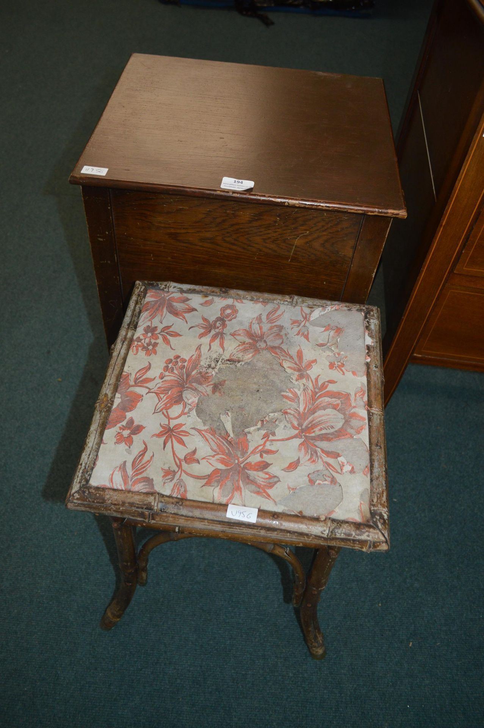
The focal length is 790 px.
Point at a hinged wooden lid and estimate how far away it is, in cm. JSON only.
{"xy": [247, 135], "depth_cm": 115.0}
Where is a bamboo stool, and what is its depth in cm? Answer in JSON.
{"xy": [241, 433], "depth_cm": 99.9}
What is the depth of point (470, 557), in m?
1.317
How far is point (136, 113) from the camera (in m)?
1.163
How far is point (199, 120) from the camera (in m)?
1.165
